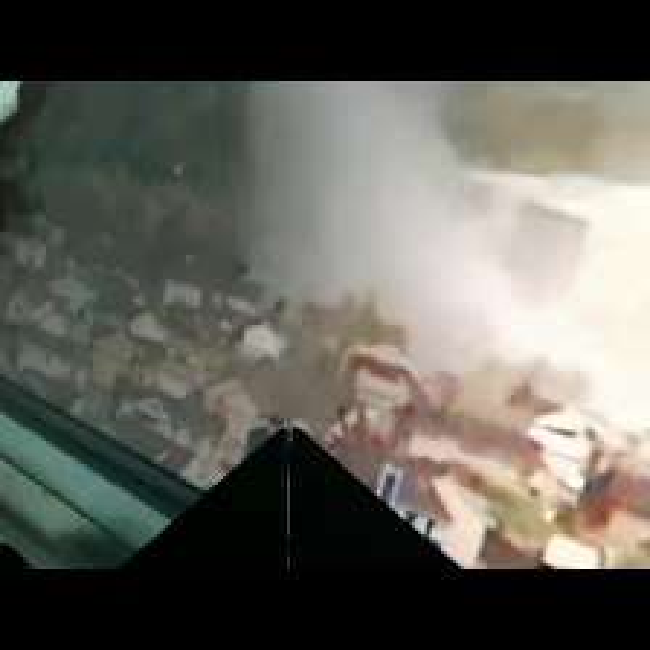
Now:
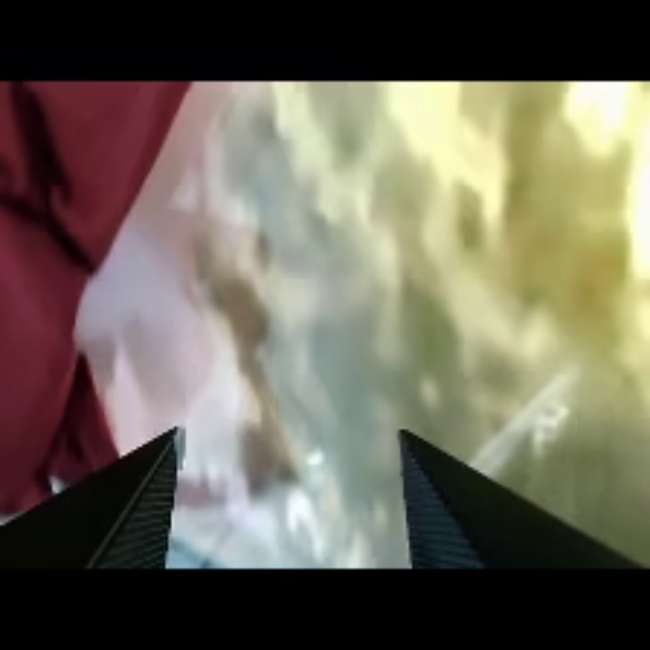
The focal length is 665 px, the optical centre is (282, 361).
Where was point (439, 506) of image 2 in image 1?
on the gripper
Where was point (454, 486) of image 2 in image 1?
on the gripper
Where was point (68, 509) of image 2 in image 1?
on the gripper
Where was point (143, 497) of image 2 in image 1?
on the gripper
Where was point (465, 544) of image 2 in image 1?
on the gripper
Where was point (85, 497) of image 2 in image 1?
on the gripper
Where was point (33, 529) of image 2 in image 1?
on the gripper
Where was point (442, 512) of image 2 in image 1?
on the gripper
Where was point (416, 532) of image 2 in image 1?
on the gripper
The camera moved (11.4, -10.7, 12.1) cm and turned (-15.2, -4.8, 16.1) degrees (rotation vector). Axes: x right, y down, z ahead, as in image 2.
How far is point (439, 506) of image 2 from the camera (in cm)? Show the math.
Match in image 1: it moves with the camera, so can't triangulate
Depth by eye ≈ 16.3 cm
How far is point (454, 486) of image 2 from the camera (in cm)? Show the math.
Match in image 1: it moves with the camera, so can't triangulate
Depth by eye ≈ 15.9 cm
